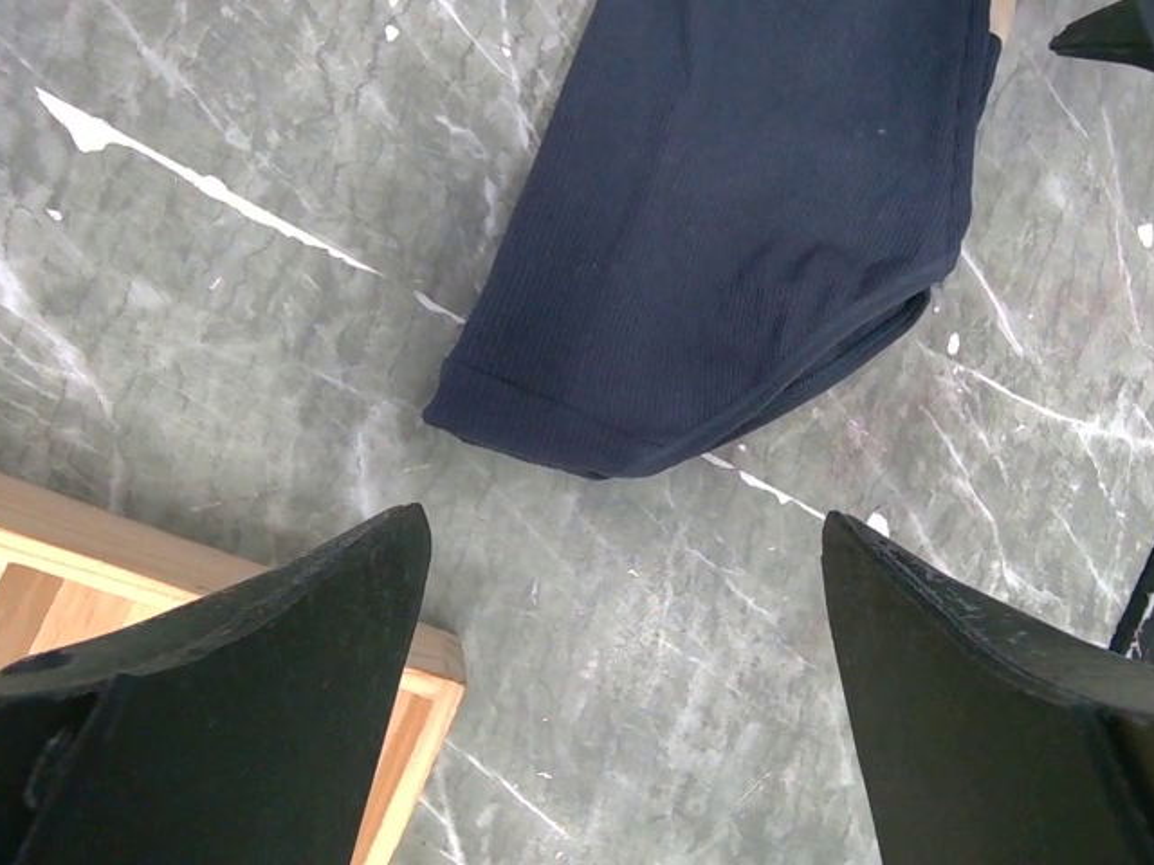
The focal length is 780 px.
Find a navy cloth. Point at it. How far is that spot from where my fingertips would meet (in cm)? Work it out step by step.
Where the fingertips would meet: pixel (622, 528), depth ≈ 14.9 cm
Navy cloth: pixel (738, 226), depth ≈ 27.2 cm
Ahead = object depth - fingertip depth = 27.2 - 14.9 = 12.3 cm
Right of the fingertips ≈ 3.5 cm
Down from the fingertips ≈ -9.1 cm
Straight-line distance = √(ahead² + right² + down²) = √(12.3² + 3.5² + (-9.1)²) = 15.7 cm
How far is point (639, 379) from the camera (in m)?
0.266
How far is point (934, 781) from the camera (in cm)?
8.9
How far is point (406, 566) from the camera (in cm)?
13.7
